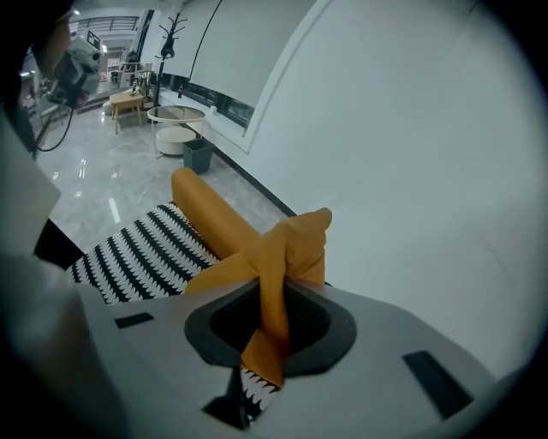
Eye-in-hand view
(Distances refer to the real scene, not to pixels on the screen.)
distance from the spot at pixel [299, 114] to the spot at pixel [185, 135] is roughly 119.5 centimeters
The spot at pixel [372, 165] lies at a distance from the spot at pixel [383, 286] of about 116.3 centimeters.
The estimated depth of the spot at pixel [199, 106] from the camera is 142.3 centimeters.
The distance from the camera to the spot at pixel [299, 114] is 80.6 centimeters.
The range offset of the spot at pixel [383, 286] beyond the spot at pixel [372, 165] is 28.8 centimeters.
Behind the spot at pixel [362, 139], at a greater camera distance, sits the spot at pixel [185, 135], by 43.5 centimeters.
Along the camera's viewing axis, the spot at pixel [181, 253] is 39.7 centimeters out.
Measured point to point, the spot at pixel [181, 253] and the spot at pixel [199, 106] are 219.1 centimeters apart.
